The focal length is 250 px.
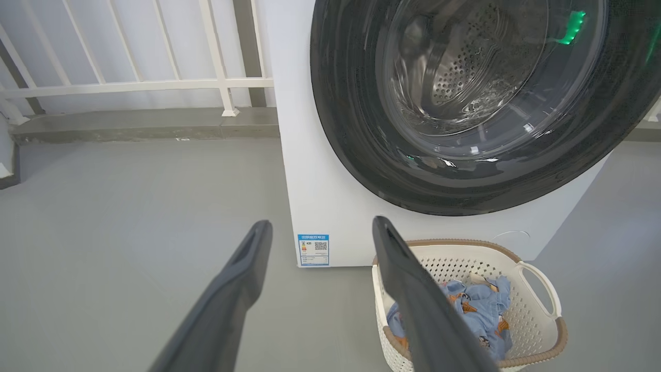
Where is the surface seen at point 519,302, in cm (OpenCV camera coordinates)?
(33.3, 21.6, 43.5)

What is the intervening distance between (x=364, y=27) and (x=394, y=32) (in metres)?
0.047

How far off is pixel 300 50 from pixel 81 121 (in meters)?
1.209

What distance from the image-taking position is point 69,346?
430 millimetres

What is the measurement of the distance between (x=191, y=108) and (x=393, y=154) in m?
1.053

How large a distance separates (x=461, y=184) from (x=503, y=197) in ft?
0.245

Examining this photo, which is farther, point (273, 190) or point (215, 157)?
point (215, 157)

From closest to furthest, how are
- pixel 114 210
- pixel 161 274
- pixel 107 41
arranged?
pixel 161 274 → pixel 114 210 → pixel 107 41

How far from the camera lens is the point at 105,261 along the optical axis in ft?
1.894

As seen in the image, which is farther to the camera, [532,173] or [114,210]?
[114,210]

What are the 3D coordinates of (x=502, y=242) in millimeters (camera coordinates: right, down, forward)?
(369, 135, 536)

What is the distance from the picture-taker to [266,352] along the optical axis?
1.448 ft

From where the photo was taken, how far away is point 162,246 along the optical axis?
619 mm

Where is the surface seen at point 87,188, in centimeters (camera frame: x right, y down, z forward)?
(-77.0, 2.9, 78.6)

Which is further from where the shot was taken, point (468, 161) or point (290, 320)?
point (290, 320)

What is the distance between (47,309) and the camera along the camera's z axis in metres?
0.481

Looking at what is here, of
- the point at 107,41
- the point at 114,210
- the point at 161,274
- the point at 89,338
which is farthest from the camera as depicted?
the point at 107,41

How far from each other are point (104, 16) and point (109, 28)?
0.133ft

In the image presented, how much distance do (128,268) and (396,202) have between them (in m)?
0.609

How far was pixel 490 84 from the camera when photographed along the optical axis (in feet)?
1.290

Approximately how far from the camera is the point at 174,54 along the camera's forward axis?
952 millimetres

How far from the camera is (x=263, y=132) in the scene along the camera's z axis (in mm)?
1002

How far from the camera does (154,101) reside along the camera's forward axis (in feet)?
3.539
